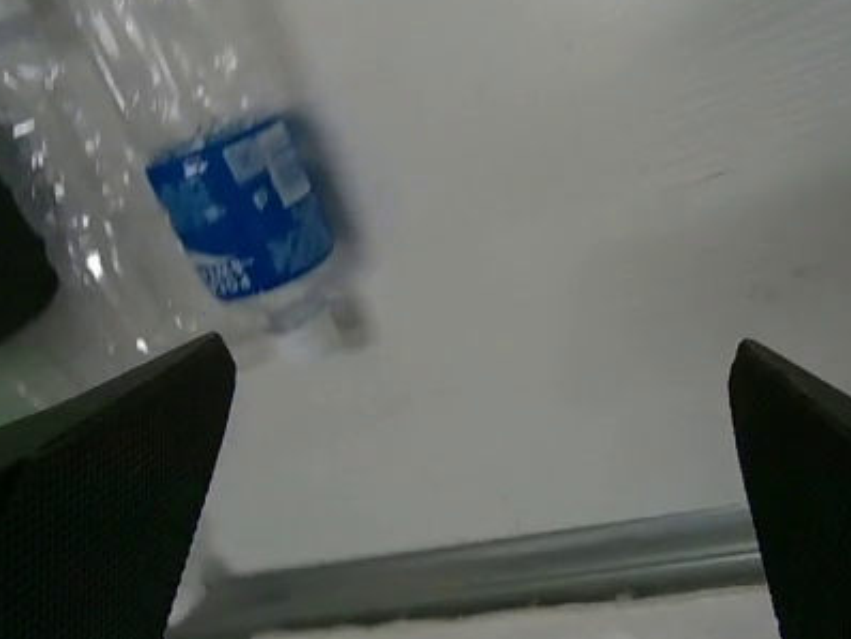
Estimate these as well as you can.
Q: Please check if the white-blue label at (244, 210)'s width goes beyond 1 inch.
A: Yep
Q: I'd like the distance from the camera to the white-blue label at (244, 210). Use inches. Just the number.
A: 13.9
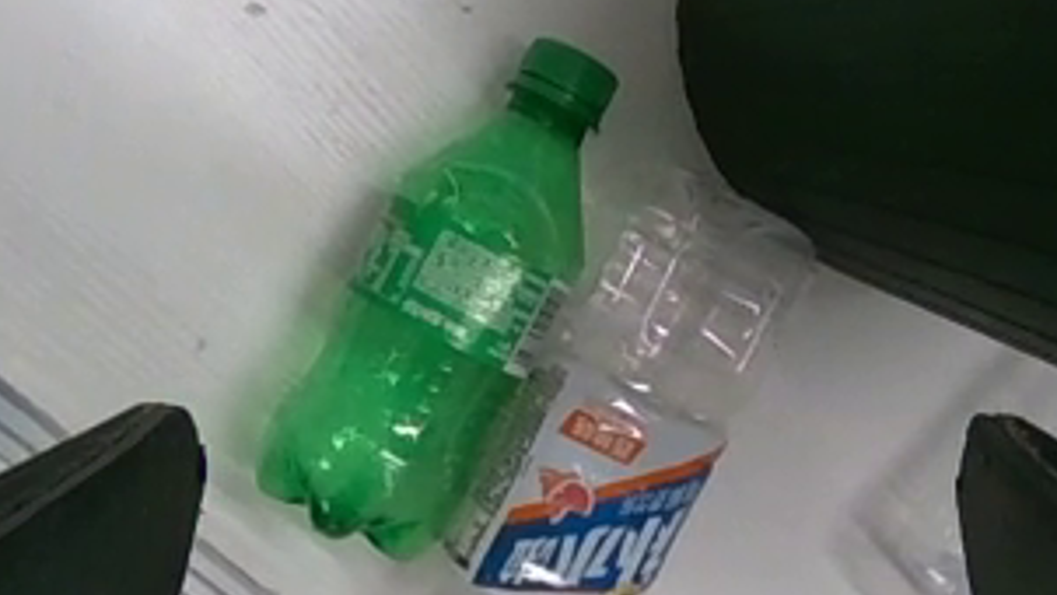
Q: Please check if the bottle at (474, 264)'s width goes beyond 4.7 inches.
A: Nope
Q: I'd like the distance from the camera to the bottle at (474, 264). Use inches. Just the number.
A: 15.6
